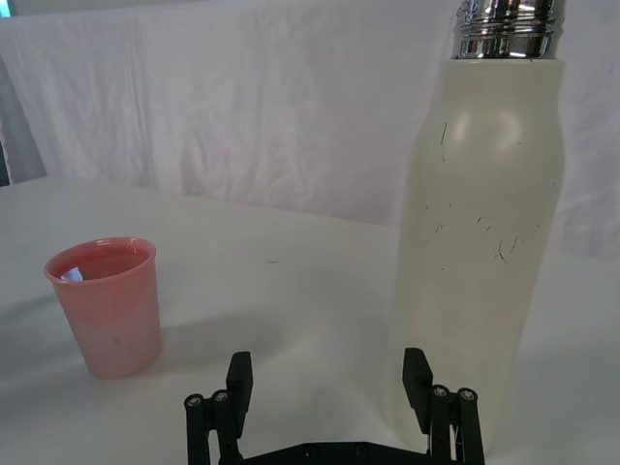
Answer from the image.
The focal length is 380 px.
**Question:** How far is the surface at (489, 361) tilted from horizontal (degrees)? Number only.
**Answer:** 89

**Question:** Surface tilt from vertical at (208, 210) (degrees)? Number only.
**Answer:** 90

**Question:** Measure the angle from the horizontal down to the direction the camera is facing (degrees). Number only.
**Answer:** 22

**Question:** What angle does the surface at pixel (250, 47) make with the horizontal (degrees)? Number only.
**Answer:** 88

